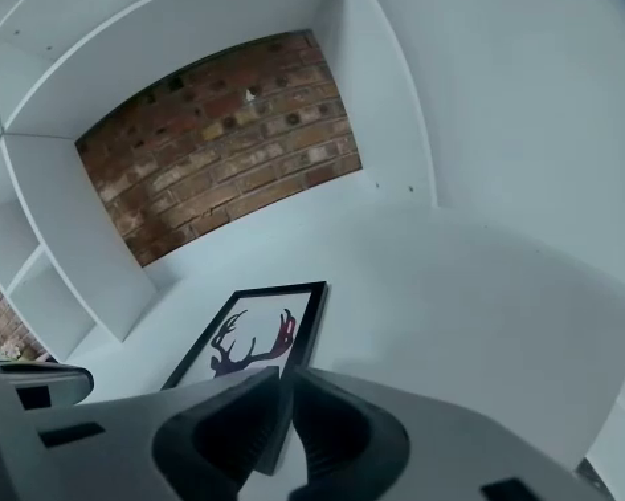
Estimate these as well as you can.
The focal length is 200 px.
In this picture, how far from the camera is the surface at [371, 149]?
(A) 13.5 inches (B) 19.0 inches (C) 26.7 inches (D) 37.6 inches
B
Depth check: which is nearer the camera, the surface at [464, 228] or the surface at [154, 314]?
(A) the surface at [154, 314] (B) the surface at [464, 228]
B
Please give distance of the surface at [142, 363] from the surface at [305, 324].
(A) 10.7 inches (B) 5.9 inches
A
